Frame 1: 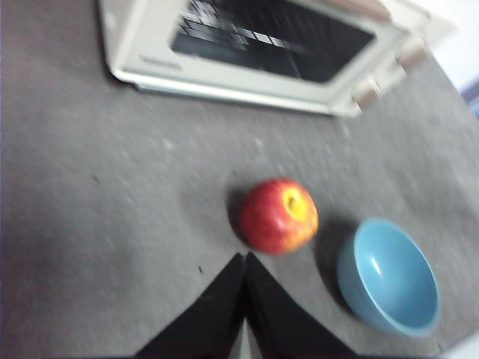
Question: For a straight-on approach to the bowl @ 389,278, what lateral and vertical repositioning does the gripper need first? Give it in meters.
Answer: 0.174 metres right, 0.186 metres down

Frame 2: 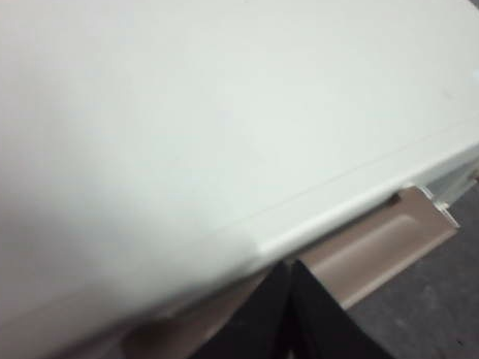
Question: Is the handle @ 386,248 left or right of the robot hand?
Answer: right

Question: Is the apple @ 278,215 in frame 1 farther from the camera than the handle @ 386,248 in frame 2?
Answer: yes

